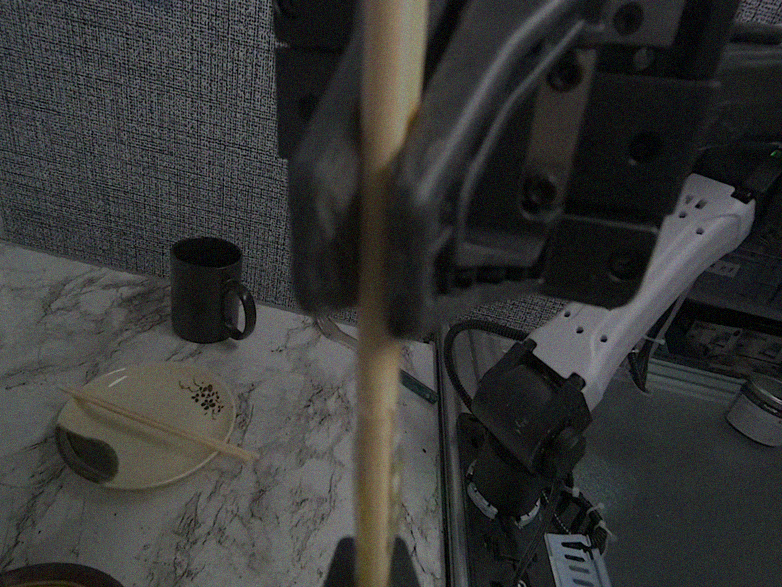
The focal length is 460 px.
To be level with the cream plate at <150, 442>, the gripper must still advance 9.7 in.
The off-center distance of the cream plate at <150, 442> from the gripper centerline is 7.3 in to the left.
